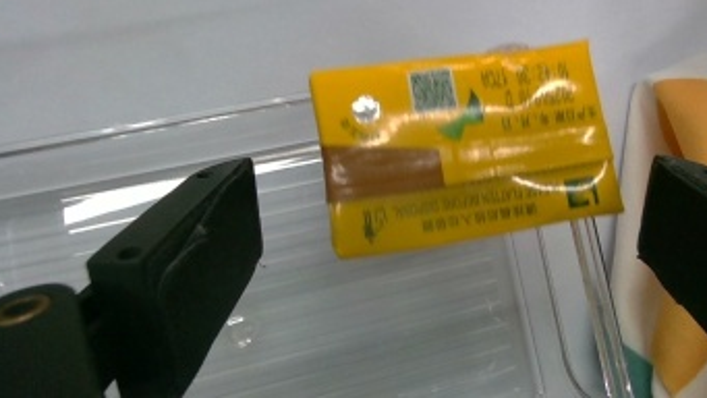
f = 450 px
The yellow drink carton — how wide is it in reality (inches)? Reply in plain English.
The width across the yellow drink carton works out to 1.8 in.
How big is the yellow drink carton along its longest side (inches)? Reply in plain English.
Lengthwise, the yellow drink carton comes in at around 2.8 in.
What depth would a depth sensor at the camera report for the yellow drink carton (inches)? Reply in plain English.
The z-distance from the camera to the yellow drink carton is 4.4 in.
